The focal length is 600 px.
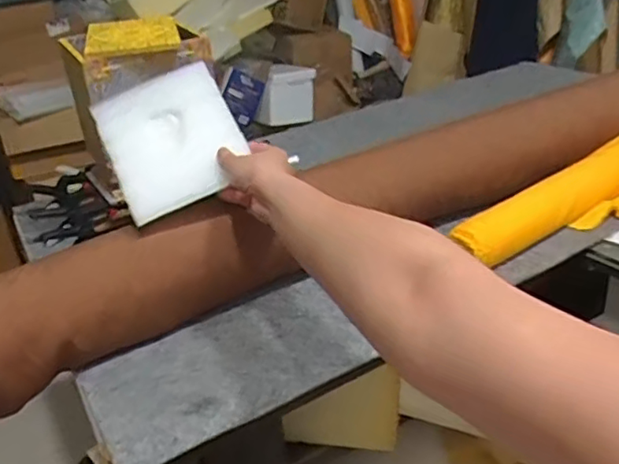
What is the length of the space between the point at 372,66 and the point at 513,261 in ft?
6.23

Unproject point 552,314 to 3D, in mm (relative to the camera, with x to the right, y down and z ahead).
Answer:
(132, 45, 328)

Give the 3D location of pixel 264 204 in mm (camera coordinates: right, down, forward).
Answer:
(-45, -27, 596)

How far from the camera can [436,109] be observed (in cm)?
138.5

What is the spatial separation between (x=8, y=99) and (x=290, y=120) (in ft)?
3.12

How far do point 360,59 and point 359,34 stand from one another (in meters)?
0.14

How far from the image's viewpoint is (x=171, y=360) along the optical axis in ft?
2.17

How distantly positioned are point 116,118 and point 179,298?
9.15 inches

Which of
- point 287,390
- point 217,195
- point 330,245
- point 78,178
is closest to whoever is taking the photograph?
point 330,245

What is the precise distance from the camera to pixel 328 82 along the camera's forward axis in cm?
233.7

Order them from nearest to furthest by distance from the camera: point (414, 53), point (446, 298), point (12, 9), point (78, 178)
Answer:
point (446, 298) → point (78, 178) → point (12, 9) → point (414, 53)

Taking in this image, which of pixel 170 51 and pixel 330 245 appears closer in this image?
pixel 330 245

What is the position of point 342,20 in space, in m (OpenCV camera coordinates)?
(0.143, -0.925, 2.634)

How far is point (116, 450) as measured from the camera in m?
0.55

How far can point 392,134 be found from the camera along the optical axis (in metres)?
1.27

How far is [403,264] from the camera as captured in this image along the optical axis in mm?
406

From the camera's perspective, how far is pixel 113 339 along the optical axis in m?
0.64

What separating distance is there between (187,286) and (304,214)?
20.7 centimetres

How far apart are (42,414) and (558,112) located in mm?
1340

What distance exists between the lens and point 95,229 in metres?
0.87

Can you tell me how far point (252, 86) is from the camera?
210.7cm

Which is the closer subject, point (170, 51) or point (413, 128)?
point (170, 51)

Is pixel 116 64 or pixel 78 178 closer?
pixel 116 64
